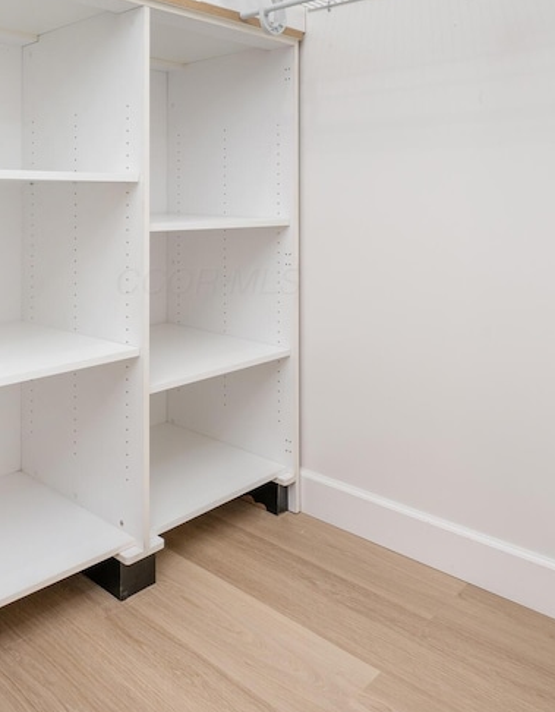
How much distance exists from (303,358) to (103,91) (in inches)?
38.7

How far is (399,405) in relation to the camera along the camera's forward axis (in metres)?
1.90

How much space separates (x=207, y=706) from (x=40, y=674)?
1.14 ft

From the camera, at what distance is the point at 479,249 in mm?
1675

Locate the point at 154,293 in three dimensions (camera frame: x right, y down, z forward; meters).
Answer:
(-0.44, -0.23, 2.37)

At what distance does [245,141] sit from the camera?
2020mm

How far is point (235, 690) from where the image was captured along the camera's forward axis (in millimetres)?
1399

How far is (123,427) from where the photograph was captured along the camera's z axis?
1.65 meters

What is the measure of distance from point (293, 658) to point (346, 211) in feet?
3.70

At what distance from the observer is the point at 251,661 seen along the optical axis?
1.48m

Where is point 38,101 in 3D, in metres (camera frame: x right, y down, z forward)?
(-0.66, -0.70, 1.73)

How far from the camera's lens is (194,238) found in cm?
224

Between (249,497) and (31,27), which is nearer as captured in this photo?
(31,27)

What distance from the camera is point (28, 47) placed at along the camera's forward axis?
1736 mm

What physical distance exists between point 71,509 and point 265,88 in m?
1.32

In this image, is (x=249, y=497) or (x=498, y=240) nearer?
(x=498, y=240)

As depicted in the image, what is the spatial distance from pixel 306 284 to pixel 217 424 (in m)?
0.60

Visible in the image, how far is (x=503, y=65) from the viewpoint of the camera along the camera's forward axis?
156 cm

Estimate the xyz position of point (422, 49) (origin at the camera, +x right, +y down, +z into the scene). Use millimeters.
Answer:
(369, -784, 1680)

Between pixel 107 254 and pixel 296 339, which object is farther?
pixel 296 339

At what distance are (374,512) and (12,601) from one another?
99 cm
